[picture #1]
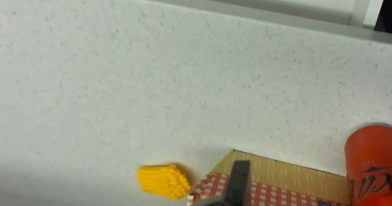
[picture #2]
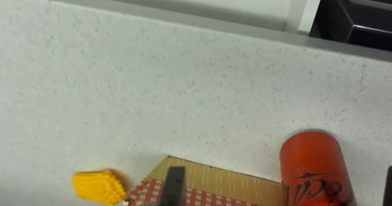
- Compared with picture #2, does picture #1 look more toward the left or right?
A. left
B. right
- A. left
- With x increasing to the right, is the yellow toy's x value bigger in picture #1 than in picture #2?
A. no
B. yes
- B. yes
